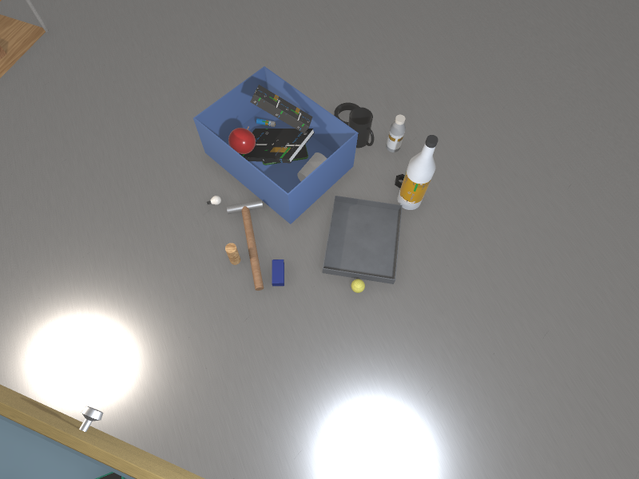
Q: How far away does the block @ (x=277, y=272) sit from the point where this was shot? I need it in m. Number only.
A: 1.27
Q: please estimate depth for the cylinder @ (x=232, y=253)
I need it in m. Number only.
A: 1.23
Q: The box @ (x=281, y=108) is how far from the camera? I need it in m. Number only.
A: 1.33
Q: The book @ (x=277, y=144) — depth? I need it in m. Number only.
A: 1.38
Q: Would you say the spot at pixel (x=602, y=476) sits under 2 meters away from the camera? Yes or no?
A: yes
